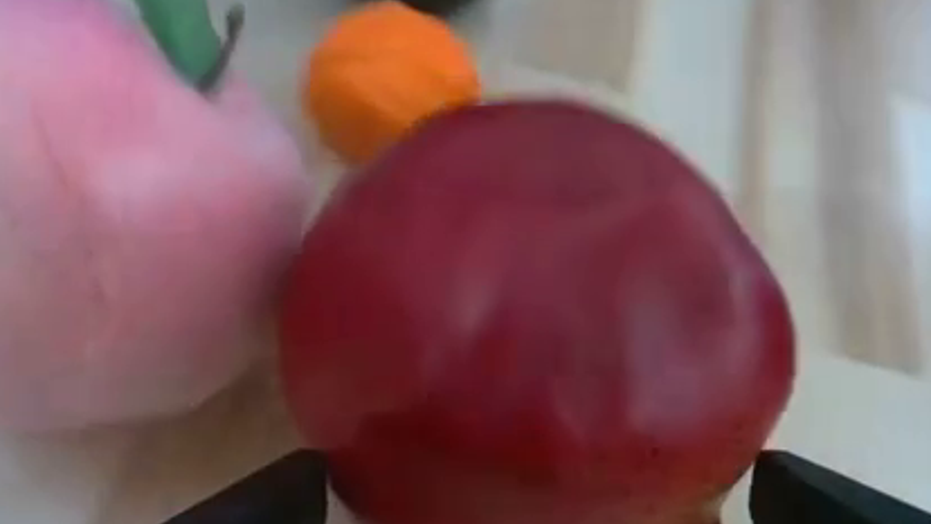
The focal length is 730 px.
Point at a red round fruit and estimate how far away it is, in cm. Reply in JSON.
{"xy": [536, 349], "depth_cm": 8.5}
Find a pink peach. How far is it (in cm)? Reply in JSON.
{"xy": [77, 237], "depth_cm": 9.2}
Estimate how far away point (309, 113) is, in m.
0.181
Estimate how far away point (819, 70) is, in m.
0.244
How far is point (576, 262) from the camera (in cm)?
8.6
